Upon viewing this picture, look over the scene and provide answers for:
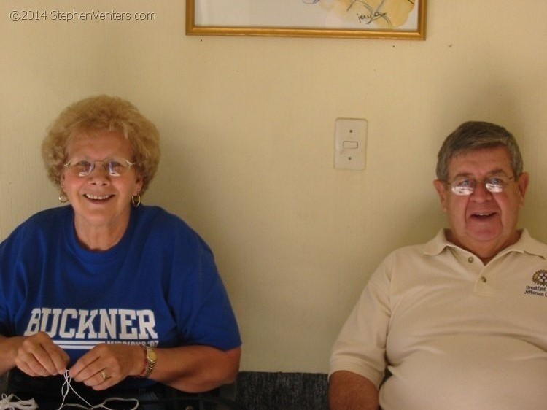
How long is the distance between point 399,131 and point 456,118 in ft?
0.54

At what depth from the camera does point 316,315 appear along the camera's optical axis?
1934mm

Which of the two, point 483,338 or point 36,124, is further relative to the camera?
point 36,124

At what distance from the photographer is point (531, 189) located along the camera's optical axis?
187cm

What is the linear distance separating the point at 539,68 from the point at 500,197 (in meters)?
0.41

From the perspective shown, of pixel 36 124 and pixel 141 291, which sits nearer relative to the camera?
pixel 141 291

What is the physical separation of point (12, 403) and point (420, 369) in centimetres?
92

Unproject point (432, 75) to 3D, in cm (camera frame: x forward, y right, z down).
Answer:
(183, 43, -35)

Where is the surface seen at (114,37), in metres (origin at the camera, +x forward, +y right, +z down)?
(1.87, -0.44, -0.46)

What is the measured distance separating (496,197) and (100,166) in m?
0.96

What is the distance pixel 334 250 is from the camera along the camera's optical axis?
1.91 meters

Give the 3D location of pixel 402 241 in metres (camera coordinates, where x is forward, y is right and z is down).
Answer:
(1.91, 0.36, 0.10)

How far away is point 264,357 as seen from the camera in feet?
6.42

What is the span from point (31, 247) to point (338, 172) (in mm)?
827

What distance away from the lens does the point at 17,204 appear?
194 centimetres

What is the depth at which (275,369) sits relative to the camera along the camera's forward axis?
6.43ft

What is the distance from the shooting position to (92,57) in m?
1.88

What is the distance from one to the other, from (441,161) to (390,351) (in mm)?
503

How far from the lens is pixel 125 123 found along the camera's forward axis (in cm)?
165

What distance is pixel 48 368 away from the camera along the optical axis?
140 cm
